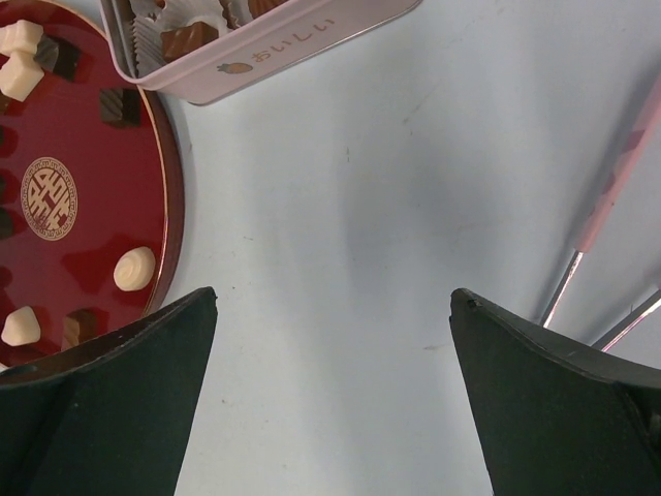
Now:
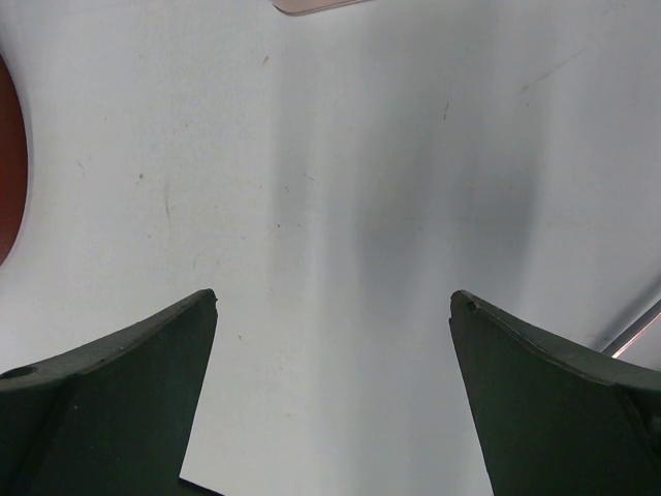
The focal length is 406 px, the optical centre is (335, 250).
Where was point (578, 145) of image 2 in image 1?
[462, 156]
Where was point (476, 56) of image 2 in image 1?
[360, 104]
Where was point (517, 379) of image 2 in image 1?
on the gripper
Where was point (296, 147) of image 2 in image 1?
[233, 214]
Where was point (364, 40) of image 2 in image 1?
[267, 112]
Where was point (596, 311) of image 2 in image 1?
[520, 295]
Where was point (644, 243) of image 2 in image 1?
[540, 225]
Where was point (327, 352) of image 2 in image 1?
[303, 394]
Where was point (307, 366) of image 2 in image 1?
[288, 412]
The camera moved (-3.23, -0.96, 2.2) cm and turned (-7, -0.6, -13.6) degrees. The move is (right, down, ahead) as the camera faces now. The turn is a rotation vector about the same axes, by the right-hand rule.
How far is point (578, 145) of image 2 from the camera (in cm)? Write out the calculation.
Match in image 1: (462, 156)
Lens distortion: small
With the camera's turn undone = (462, 156) rotated by (7, 0.6, 13.6) degrees = (496, 137)
Parallax in x = 496 - 578 = -82 px
Pixels from centre = 496 - 335 = 161 px
Depth = (focal length * move right - pixels from centre * move ahead) / parallax = (406 * (-3.23) - 161 * 2.2) / (-82) = (-1311.38 - 354.2) / (-82) = -1665.58 / (-82) = 20.3 cm
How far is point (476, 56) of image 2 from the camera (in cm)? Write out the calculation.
Match in image 1: (360, 104)
Lens distortion: small
With the camera's turn undone = (360, 104) rotated by (7, 0.6, 13.6) degrees = (407, 57)
Parallax in x = 407 - 476 = -69 px
Pixels from centre = 407 - 335 = 72 px
Depth = (focal length * move right - pixels from centre * move ahead) / parallax = (406 * (-3.23) - 72 * 2.2) / (-69) = (-1311.38 - 158.4) / (-69) = -1469.78 / (-69) = 21.3 cm
